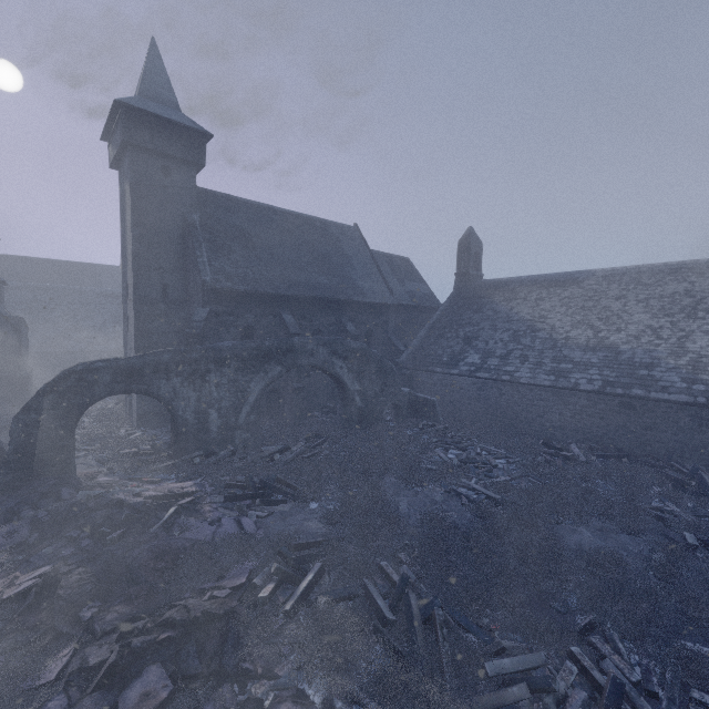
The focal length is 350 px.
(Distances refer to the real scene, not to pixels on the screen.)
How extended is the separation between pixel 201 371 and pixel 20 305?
104 ft

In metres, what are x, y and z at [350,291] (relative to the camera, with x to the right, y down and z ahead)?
(-0.25, -4.07, 23.06)

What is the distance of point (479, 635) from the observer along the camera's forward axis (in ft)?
20.0

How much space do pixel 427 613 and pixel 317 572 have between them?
87.6 inches

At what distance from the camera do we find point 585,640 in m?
5.89

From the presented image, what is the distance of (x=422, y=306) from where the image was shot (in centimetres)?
2825

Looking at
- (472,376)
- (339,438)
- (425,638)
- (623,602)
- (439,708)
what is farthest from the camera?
(472,376)

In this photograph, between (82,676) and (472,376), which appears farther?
(472,376)

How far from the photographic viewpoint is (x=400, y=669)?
16.9 feet

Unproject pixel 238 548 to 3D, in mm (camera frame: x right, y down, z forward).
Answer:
(-2641, 4435, 8086)

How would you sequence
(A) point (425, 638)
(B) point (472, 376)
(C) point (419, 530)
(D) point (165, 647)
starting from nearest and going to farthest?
(D) point (165, 647)
(A) point (425, 638)
(C) point (419, 530)
(B) point (472, 376)

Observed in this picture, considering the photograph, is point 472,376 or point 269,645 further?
point 472,376

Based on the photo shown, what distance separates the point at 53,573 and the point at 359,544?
5945mm

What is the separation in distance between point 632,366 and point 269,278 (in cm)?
1783

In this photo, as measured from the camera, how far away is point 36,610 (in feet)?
19.4

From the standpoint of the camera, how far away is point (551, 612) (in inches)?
267

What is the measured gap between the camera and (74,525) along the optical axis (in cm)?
834

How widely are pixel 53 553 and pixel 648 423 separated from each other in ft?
63.8

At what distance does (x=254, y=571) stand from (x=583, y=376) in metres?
15.8

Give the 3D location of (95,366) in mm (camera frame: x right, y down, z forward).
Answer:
(-8352, 376, 11445)

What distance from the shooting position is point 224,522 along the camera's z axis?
9227mm

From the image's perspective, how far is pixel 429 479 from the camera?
40.8 feet

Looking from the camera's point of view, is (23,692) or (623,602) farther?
(623,602)
